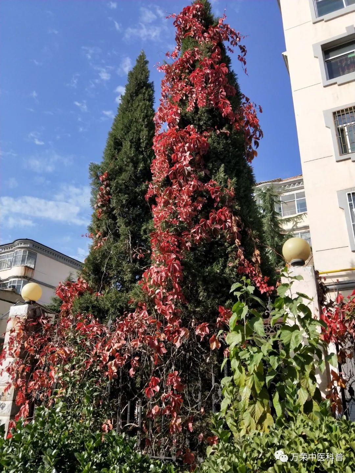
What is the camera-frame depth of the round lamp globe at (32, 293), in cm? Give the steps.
Edges: (20, 292), (42, 292)
Physical span across the line of sight ≈ 33.2 cm
Apparent span = 42 − 20 = 22 px
Focal length ≈ 340 px
Depth = focal length × physical span ÷ apparent span = 340 × 33.2 ÷ 22 = 513.1 cm
